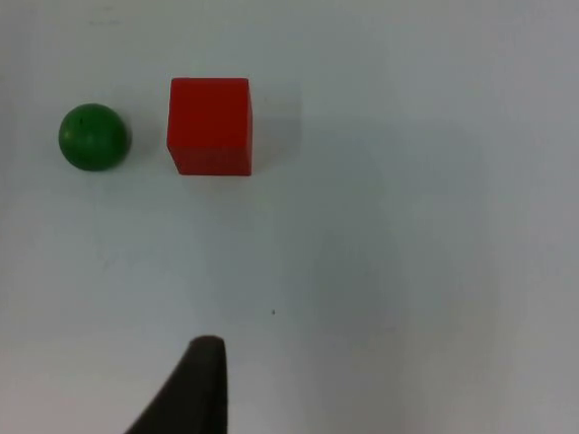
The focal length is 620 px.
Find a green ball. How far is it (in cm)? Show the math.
Location: (93, 134)
Edges: (59, 137), (129, 137)
Apparent span = 129 - 59 = 70 px
Physical span: about 4.3 cm
Depth = focal length * physical span / apparent span = 620 * 4.3 / 70 = 38.1 cm
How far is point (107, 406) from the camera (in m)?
0.368
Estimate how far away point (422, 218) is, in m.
0.397
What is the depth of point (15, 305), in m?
0.391
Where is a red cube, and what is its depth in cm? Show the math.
Location: (210, 111)
Edges: (209, 78), (209, 174)
Apparent span = 174 - 78 = 96 px
Physical span: about 6.3 cm
Depth = focal length * physical span / apparent span = 620 * 6.3 / 96 = 40.7 cm
